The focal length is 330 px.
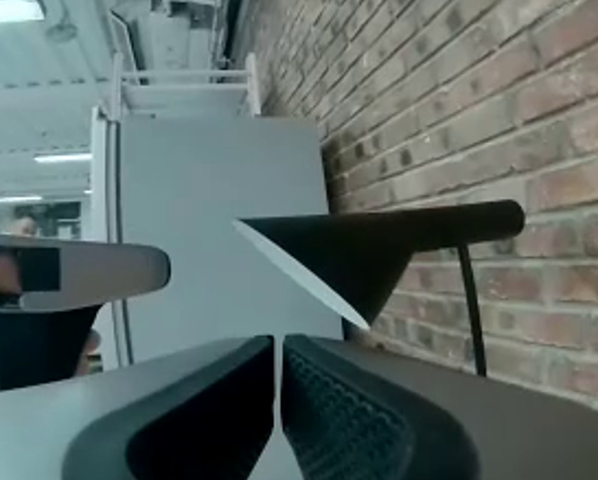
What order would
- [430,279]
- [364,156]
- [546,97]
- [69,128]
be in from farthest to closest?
[69,128]
[364,156]
[430,279]
[546,97]

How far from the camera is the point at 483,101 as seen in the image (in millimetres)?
418

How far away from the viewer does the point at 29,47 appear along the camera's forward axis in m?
1.886

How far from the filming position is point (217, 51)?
6.345 feet

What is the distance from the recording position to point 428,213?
31.1 centimetres

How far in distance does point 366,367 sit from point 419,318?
59.4 cm

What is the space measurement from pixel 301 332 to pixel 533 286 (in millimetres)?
497

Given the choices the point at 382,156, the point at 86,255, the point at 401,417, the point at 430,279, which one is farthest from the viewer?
the point at 382,156

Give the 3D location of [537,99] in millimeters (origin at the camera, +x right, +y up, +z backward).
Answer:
(302, 161, -338)

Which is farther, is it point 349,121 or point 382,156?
point 349,121

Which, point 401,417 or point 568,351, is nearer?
point 401,417

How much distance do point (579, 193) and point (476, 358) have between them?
220mm

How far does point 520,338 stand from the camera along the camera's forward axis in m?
0.425

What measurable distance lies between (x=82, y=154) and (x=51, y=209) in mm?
923

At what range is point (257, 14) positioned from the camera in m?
1.407

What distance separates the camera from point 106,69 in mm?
2413

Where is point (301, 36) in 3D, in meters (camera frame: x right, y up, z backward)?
(0.012, 0.671, -0.960)

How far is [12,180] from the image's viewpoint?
3312 millimetres

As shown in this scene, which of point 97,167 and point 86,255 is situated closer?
point 86,255

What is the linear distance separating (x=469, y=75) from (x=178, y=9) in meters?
1.820

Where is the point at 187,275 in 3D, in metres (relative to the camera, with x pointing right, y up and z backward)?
(-0.233, -0.078, -0.684)

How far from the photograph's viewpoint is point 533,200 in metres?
0.379

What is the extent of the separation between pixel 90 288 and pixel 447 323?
1.857 ft
